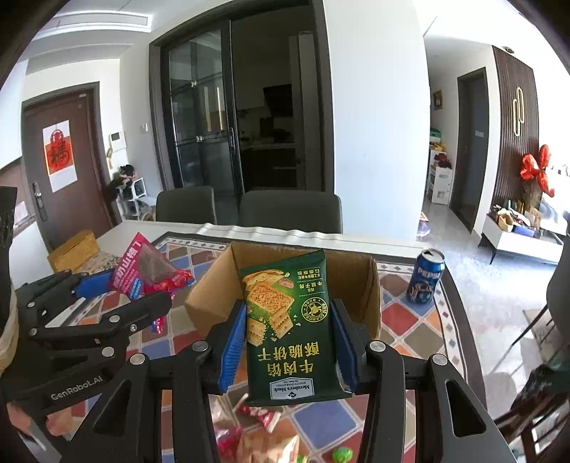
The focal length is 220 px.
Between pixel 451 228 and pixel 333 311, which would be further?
pixel 451 228

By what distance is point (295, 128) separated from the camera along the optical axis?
57.80 inches

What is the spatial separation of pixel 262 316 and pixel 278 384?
0.119 feet

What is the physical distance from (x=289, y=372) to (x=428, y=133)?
4.665 feet

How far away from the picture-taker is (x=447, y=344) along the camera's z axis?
0.296m

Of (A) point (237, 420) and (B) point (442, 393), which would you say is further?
(A) point (237, 420)

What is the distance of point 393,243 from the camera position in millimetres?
619

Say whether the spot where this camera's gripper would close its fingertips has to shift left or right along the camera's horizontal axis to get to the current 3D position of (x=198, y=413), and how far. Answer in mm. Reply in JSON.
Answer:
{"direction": "left", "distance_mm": 25}

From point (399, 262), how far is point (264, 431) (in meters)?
0.498

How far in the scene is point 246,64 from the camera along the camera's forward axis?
259.6 centimetres

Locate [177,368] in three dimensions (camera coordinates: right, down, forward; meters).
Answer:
(-0.037, 0.041, 0.058)

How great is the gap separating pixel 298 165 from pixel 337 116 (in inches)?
22.73

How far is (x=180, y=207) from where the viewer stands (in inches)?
37.36

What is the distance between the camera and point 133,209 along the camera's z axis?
181.5cm

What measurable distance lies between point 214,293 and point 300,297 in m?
0.237

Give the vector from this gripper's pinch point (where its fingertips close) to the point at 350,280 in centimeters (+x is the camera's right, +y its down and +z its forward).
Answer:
(9.5, 1.7, 19.9)

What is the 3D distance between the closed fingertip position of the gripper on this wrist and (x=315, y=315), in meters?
0.026

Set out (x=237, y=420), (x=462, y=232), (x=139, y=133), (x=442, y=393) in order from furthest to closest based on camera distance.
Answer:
1. (x=462, y=232)
2. (x=139, y=133)
3. (x=237, y=420)
4. (x=442, y=393)

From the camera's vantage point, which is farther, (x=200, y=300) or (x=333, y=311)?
(x=200, y=300)

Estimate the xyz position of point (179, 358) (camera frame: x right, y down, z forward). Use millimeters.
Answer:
(-38, 40, 63)

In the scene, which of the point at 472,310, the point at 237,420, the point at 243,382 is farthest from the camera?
the point at 472,310

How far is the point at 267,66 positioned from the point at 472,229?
369.4 centimetres

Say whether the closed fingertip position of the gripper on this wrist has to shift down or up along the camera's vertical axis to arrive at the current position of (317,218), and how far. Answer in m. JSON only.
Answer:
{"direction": "up", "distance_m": 0.126}

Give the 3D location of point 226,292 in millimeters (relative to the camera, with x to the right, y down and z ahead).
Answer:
(-103, 79, 354)

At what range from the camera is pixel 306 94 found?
4.121 feet

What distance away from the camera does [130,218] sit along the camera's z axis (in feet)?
6.090

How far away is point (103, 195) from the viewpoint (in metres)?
1.675
